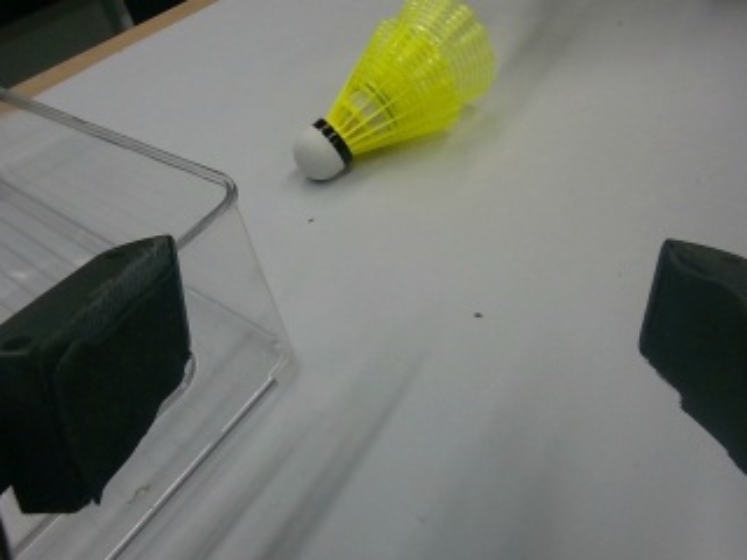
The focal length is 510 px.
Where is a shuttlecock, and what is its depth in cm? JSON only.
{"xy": [423, 73], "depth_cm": 25.1}
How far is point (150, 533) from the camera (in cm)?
15.0
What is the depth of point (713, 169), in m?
0.237
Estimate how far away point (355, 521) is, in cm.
14.6
